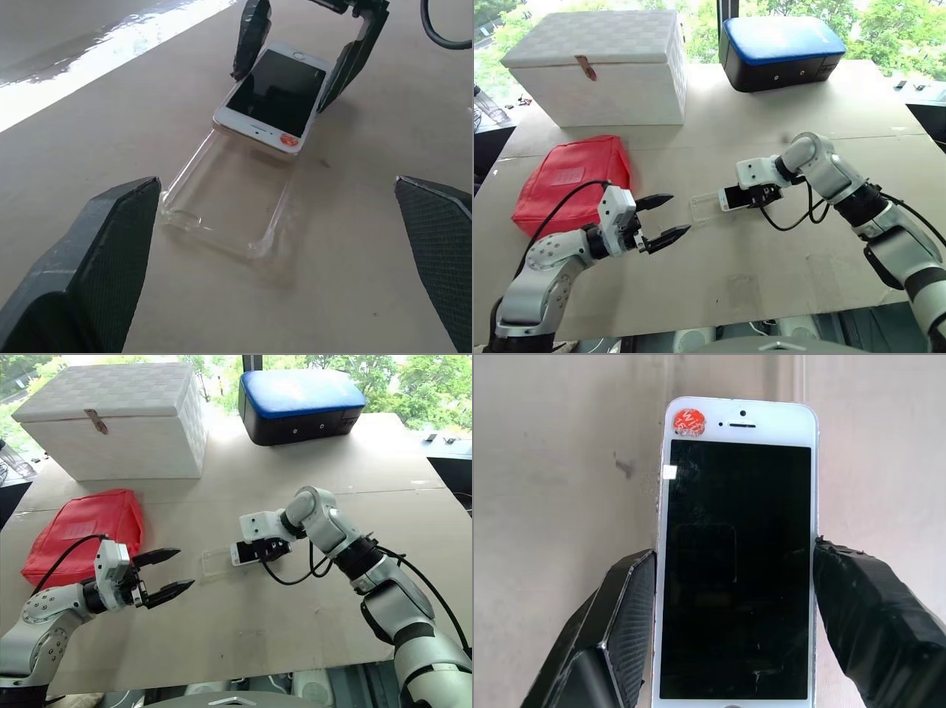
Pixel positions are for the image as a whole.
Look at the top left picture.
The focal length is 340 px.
**What depth would a depth sensor at the camera report for pixel column 373, row 7 in millimetres? Leave out the unit.**
200

**What depth would a depth sensor at the camera report for pixel column 204, row 255 in millimetres? Leave out the unit.**
150

**What depth would a depth sensor at the camera report for pixel column 60, row 74 in millimetres? Leave out the unit.**
221

**What depth would a depth sensor at the camera report for pixel column 459, row 338 in millimetres? Leave out the unit.**
70

**What depth would a depth sensor at the camera report for pixel column 128, row 29 in millimetres? Leave out the unit.**
275

**What depth would a depth sensor at the camera report for pixel column 165, row 25 in millimetres? Leave out the unit.**
288

**Based on this photo, what's the distance between pixel column 60, row 74 and pixel column 128, row 29 in millimetres? Leave out the unit.**
82

